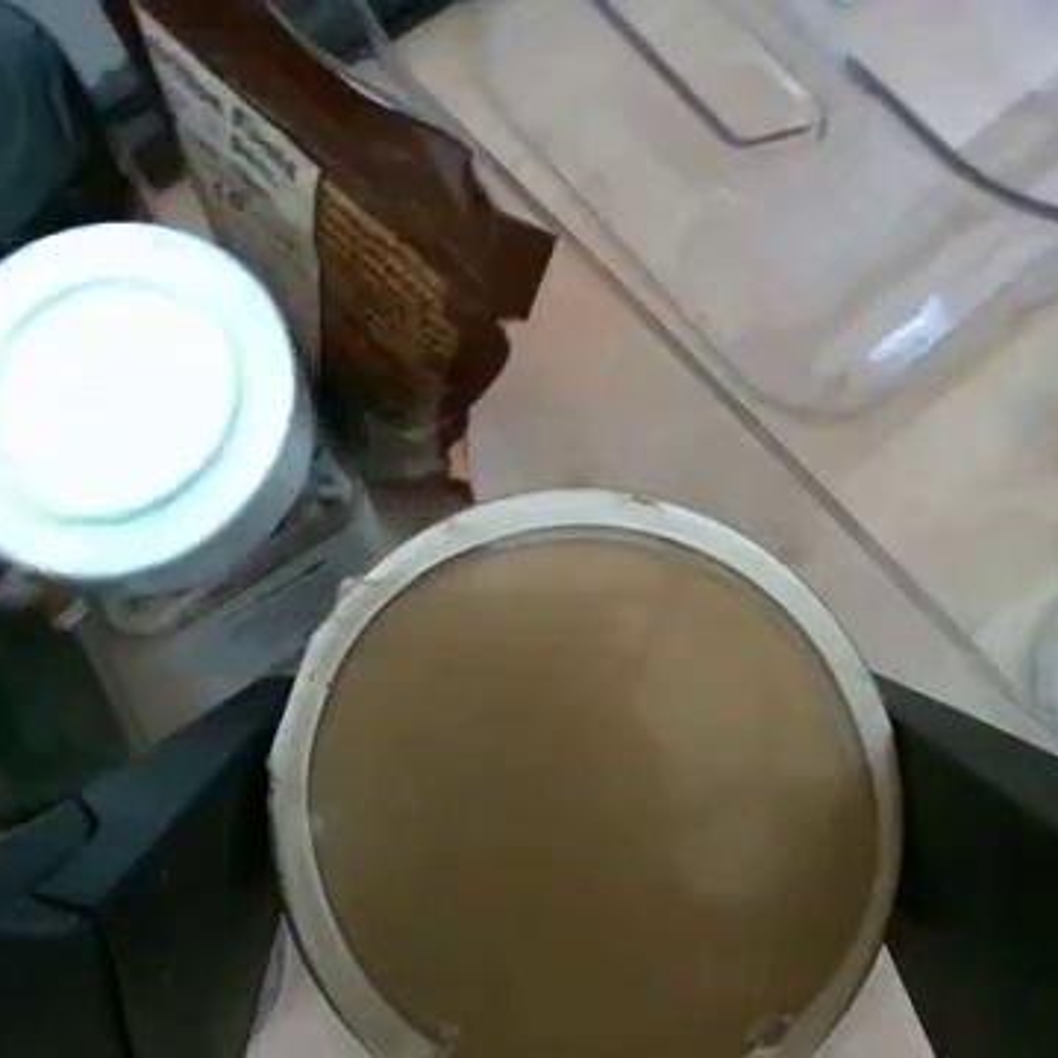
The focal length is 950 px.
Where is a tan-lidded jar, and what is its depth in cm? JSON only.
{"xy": [586, 753], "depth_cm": 8.2}
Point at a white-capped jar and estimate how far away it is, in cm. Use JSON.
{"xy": [127, 459], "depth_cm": 10.3}
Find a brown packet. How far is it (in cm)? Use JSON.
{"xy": [351, 210], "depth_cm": 11.5}
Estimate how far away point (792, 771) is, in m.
0.083
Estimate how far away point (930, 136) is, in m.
0.242
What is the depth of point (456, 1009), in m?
0.079
